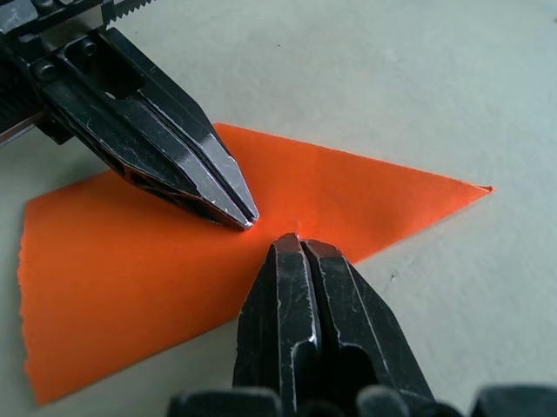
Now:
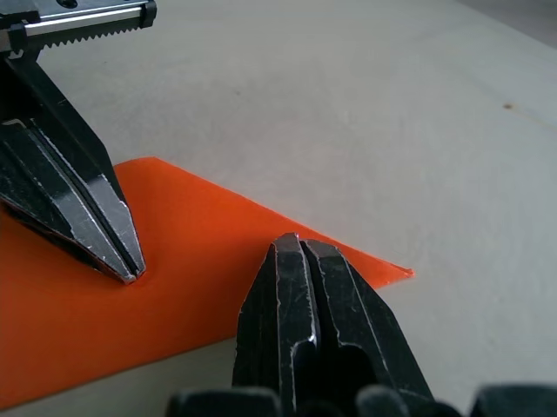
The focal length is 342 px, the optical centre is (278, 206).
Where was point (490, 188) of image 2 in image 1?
[553, 99]
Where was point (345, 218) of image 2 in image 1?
[414, 150]
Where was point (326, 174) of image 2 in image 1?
[386, 110]
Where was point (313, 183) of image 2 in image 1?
[376, 121]
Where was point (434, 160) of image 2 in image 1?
[491, 81]
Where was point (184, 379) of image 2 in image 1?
hidden
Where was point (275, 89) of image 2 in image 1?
[314, 33]
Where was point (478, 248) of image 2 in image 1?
[550, 159]
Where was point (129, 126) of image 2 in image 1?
hidden
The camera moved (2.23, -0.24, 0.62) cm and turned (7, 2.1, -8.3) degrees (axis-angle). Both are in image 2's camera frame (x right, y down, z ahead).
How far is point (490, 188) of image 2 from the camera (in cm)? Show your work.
In image 1: (553, 99)
Lens distortion: too large to triangulate
Depth ≈ 12.7 cm
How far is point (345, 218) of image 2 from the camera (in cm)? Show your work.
In image 1: (414, 150)
Lens distortion: small
With the camera's turn undone = (414, 150) rotated by (-7, -2.1, 8.3) degrees = (402, 211)
Parallax in x = 402 − 345 = 57 px
Pixels from centre = 402 − 278 = 124 px
Depth = (focal length × move right − pixels from centre × move ahead) / parallax = (342 × 2.23 − 124 × 0.62) / 57 = (762.66 − 76.88) / 57 = 685.78 / 57 = 12.0 cm
